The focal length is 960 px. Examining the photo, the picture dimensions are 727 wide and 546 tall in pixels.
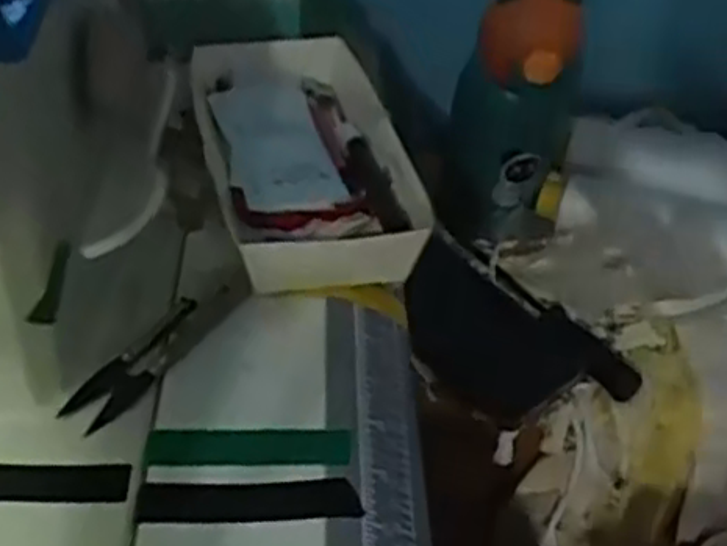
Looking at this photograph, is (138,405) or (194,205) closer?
(138,405)

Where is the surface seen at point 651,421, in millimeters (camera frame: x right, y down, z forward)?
(193, 100, 646)

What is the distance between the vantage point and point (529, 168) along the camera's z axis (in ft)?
2.433

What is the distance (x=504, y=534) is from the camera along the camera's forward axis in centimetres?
70.3

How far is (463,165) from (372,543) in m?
0.441

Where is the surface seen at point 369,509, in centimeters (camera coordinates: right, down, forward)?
(0.2, 8.6, 34.9)

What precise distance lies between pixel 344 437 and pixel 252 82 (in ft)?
0.844

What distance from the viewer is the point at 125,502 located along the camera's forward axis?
1.129 ft

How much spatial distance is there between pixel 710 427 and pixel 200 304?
1.301 feet

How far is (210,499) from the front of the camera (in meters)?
0.342

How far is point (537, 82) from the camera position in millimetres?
662

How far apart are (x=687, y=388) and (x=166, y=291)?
0.383m

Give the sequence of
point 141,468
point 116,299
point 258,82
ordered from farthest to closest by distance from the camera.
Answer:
point 258,82, point 116,299, point 141,468

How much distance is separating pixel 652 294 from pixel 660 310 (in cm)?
4.0

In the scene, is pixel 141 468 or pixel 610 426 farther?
pixel 610 426

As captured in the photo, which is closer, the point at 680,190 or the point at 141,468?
the point at 141,468

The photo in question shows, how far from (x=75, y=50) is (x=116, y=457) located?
0.153 metres

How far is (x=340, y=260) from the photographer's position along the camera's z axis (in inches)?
16.57

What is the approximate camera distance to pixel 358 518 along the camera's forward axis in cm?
34.3

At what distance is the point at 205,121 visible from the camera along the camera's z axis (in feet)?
1.711

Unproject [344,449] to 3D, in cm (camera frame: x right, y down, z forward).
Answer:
(-0.7, 6.7, 36.4)

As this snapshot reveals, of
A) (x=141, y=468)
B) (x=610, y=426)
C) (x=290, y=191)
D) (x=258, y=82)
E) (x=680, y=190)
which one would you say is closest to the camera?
(x=141, y=468)

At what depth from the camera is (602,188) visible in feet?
2.600
